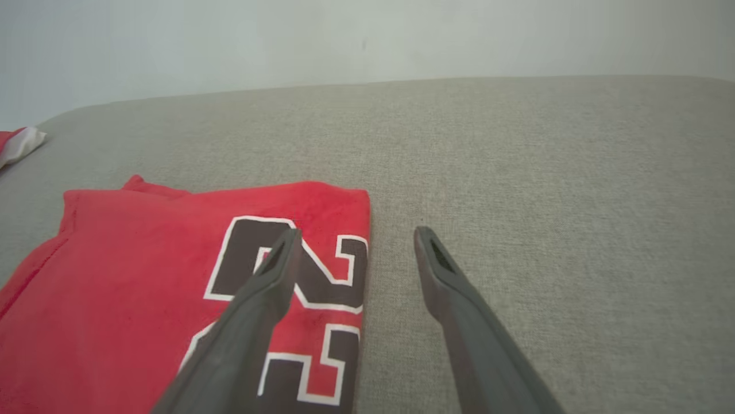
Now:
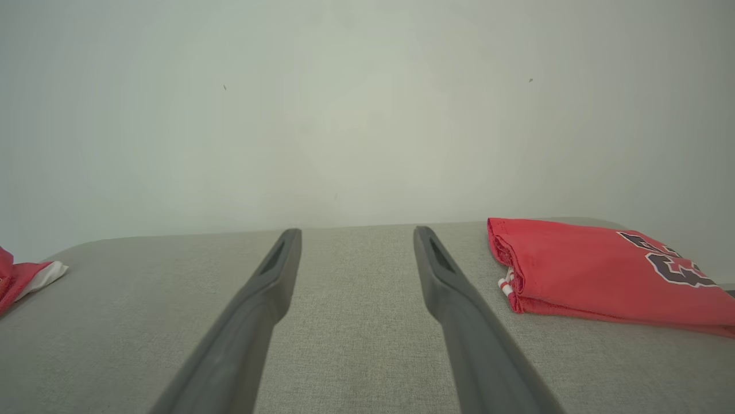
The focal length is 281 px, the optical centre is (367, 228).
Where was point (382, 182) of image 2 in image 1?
[430, 17]
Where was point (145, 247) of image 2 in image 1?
[130, 108]
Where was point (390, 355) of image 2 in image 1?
[467, 241]
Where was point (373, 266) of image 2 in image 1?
[429, 124]
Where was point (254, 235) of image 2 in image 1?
[260, 89]
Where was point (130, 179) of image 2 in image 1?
[101, 25]
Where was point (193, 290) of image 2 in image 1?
[188, 153]
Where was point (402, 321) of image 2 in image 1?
[480, 196]
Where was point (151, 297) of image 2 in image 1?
[139, 163]
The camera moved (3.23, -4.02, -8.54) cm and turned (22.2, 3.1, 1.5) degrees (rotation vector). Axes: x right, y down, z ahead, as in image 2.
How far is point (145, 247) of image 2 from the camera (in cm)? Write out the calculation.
In image 1: (130, 108)
Lens distortion: too large to triangulate
Depth by eye ≈ 48.3 cm
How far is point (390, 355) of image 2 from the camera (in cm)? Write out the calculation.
In image 1: (467, 241)
Lens distortion: small
Without the rotation = (467, 241) rotated by (-22.2, -3.1, -1.5) degrees = (461, 354)
Parallax in x = 461 − 390 = 71 px
Pixels from centre = 461 − 367 = 94 px
Depth = (focal length × move right − pixels from centre × move ahead) / parallax = (281 × 3.23 − 94 × (-8.54)) / 71 = (907.63 − (-802.76)) / 71 = 1710.39 / 71 = 24.1 cm
